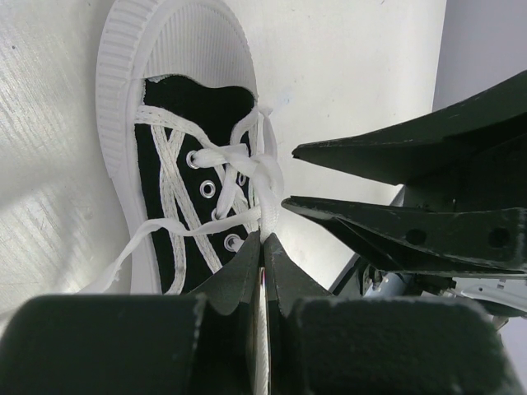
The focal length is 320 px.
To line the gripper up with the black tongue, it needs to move 2.5 cm left.
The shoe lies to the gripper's left.
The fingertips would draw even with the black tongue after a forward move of 6.4 cm.
